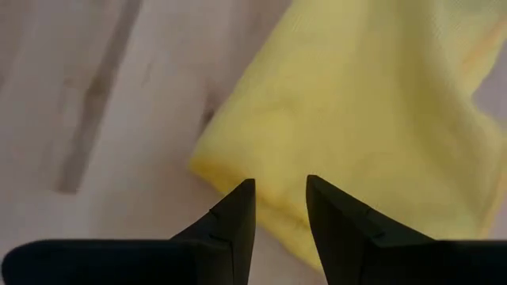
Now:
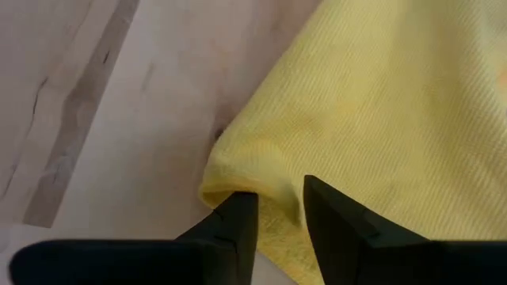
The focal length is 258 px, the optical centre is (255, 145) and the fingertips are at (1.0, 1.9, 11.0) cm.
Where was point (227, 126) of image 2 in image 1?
[216, 111]
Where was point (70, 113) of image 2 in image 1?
[88, 107]
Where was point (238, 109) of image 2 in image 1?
[224, 96]
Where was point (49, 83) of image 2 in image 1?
[71, 82]
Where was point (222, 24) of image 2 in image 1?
[208, 24]
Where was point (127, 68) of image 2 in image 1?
[132, 66]
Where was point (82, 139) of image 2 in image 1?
[95, 128]
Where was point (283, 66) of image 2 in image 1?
[262, 58]
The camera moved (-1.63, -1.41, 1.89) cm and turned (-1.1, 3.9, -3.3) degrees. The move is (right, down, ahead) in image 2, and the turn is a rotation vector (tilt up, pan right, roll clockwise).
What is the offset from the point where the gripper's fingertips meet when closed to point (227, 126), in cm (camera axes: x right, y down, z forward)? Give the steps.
Match in image 1: (216, 111)
Lens distortion: small
With the camera's turn undone = (216, 111) rotated by (1.1, -3.9, 3.3) degrees = (200, 103)
Parallax in x = 200 − 227 = -27 px
Pixels from centre = 200 − 255 = -55 px
Depth = (focal length × move right − pixels from centre × move ahead) / parallax = (258 × (-1.63) − (-55) × 1.89) / (-27) = (-420.54 − (-103.95)) / (-27) = -316.59 / (-27) = 11.7 cm
Right of the camera = (x − centre x) × depth / focal length = (227 − 255) × 11.7 / 258 = -1.3 cm
Down from the camera = (y − centre y) × depth / focal length = (126 − 145) × 11.7 / 258 = -0.9 cm
From the fingertips = (right, down, depth) − fingertips = (-1.3, -0.9, 11.7) − (1.0, 1.9, 11.0) = (-2.3, -2.8, 0.7) cm
Between the fingers? no
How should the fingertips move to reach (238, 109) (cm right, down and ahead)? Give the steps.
Match in image 1: (224, 96)
Lens distortion: small
With the camera's turn undone = (224, 96) rotated by (1.1, -3.9, 3.3) degrees = (209, 88)
Parallax in x = 209 − 238 = -29 px
Pixels from centre = 209 − 255 = -46 px
Depth = (focal length × move right − pixels from centre × move ahead) / parallax = (258 × (-1.63) − (-46) × 1.89) / (-29) = (-420.54 − (-86.94)) / (-29) = -333.6 / (-29) = 11.5 cm
Right of the camera = (x − centre x) × depth / focal length = (238 − 255) × 11.5 / 258 = -0.8 cm
Down from the camera = (y − centre y) × depth / focal length = (109 − 145) × 11.5 / 258 = -1.6 cm
From the fingertips = (right, down, depth) − fingertips = (-0.8, -1.6, 11.5) − (1.0, 1.9, 11.0) = (-1.8, -3.5, 0.5) cm
Between the fingers? no
